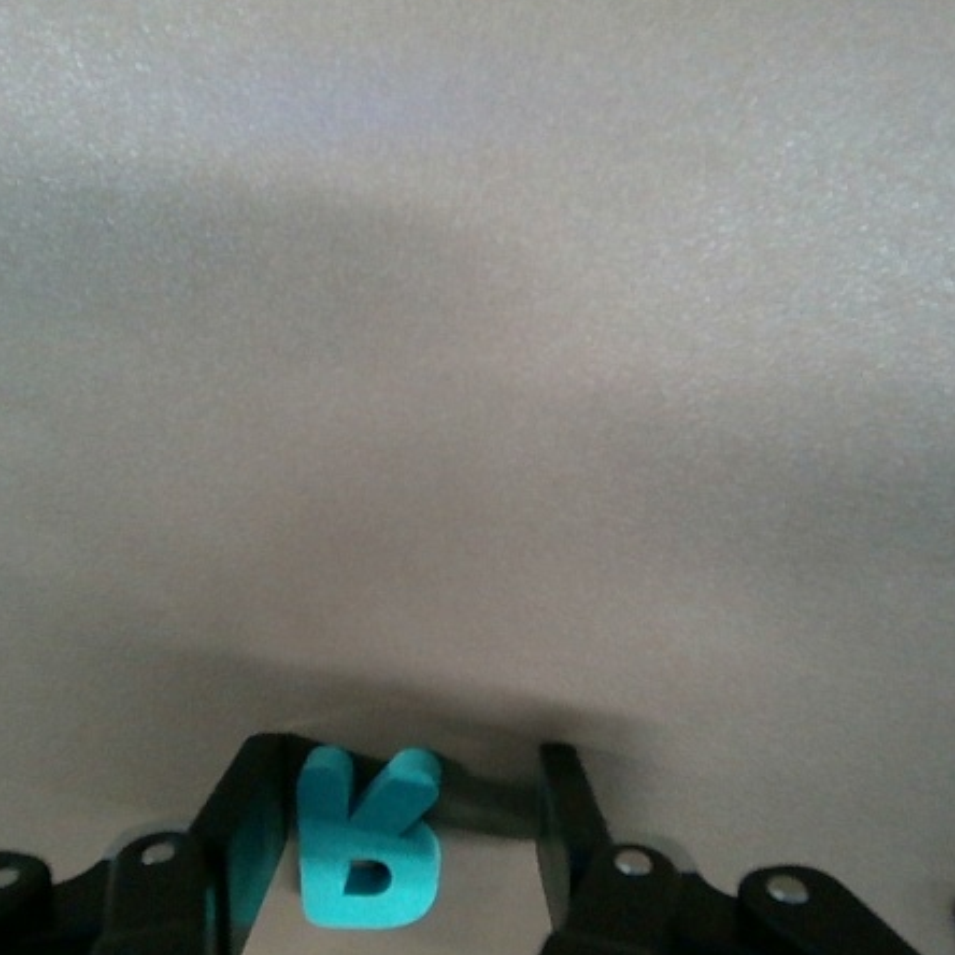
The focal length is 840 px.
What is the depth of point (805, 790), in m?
0.153
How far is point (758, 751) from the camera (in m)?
0.151
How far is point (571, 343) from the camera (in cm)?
13.4
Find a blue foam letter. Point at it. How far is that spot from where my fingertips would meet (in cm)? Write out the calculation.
Where the fingertips would meet: at (410, 808), depth ≈ 16.4 cm
Blue foam letter: at (366, 859), depth ≈ 15.3 cm
Ahead = object depth - fingertip depth = 15.3 - 16.4 = -1.1 cm
Right of the fingertips ≈ -0.7 cm
Down from the fingertips ≈ 0.5 cm
Total distance = √(ahead² + right² + down²) = √((-1.1)² + (-0.7)² + 0.5²) = 1.4 cm
